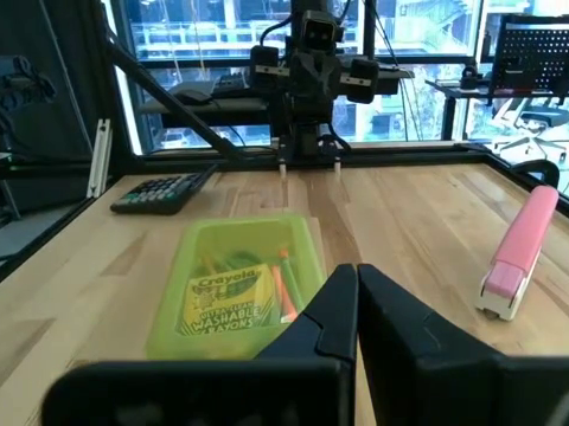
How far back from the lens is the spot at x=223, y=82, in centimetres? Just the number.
120
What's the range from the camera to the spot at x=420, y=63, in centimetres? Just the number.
297
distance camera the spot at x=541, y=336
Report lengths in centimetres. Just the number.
32
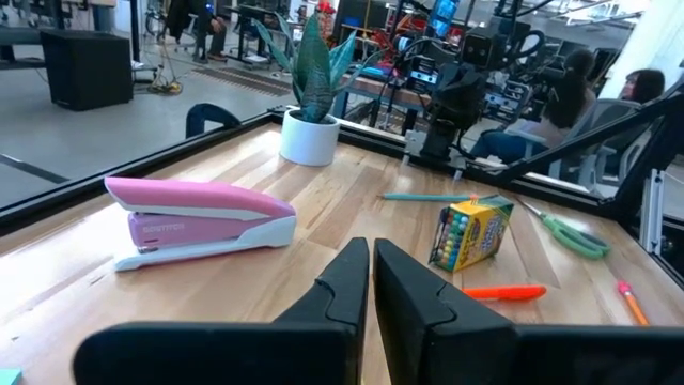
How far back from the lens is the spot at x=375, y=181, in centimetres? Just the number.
61
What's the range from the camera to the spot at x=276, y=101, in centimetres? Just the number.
478
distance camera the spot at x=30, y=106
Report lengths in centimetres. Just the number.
300
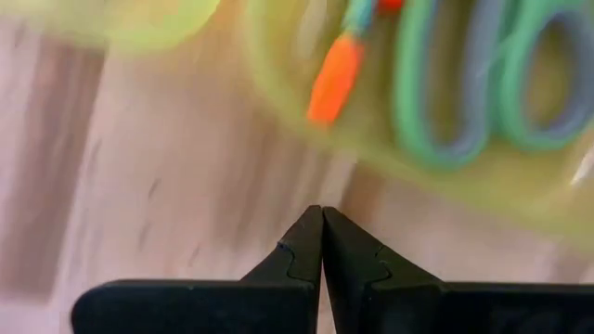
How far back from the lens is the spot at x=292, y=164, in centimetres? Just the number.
11
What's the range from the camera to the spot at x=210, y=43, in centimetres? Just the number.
10
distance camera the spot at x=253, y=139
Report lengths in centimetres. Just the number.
11
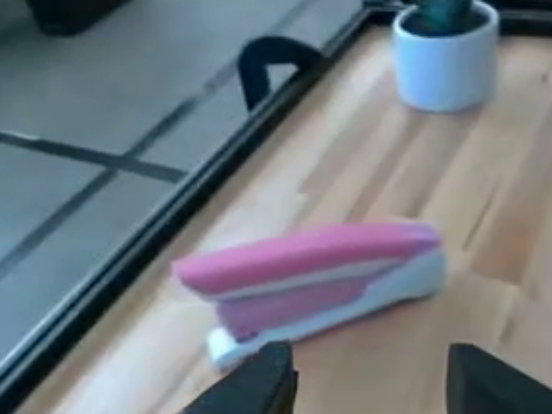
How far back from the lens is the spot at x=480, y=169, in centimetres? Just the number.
54
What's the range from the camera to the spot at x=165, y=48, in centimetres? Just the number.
340
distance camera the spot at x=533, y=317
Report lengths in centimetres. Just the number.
40
